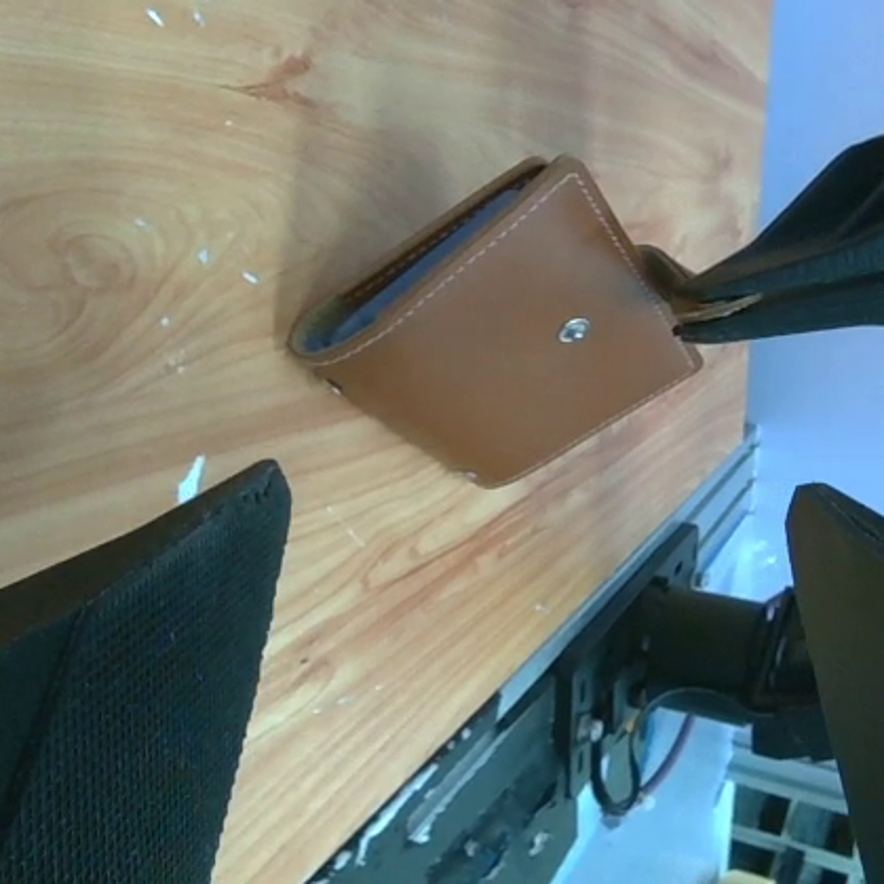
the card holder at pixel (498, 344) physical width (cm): 7.7
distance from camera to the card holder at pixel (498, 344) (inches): 8.9
